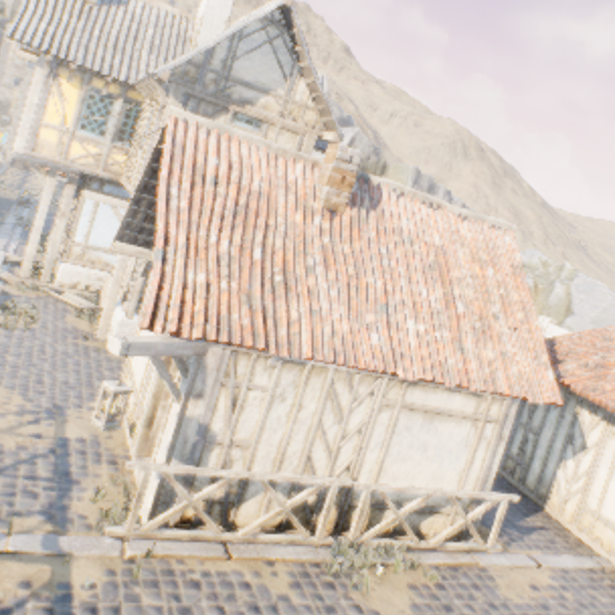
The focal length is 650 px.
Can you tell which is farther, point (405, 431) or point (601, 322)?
point (601, 322)

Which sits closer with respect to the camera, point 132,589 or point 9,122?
point 132,589

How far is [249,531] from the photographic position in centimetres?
1009

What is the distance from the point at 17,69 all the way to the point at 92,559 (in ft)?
190

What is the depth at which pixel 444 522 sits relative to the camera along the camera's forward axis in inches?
466

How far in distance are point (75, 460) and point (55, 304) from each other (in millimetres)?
9911

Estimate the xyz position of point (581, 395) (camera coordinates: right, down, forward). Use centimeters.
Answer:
(585, 184, 1340)

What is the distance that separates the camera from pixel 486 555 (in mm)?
11887

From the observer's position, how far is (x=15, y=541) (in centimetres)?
886

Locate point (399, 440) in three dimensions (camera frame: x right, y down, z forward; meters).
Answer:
(1.60, 2.19, 11.03)

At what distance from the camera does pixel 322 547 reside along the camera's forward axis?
10664mm

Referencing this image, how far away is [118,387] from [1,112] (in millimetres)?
57514

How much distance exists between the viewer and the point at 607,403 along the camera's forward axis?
12.8 meters

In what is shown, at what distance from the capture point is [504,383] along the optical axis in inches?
453

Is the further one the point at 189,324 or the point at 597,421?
the point at 597,421

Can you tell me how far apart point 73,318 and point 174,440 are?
10877 millimetres

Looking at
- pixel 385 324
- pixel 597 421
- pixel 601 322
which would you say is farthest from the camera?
pixel 601 322

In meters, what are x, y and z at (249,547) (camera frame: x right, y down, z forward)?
(-0.79, 3.52, 10.12)

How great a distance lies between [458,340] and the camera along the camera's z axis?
11.5 metres

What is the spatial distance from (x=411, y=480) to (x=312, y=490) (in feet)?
6.60

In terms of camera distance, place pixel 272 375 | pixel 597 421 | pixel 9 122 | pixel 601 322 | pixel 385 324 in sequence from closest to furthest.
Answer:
pixel 272 375 → pixel 385 324 → pixel 597 421 → pixel 601 322 → pixel 9 122

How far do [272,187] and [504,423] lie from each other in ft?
19.6

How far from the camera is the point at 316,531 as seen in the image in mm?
10610
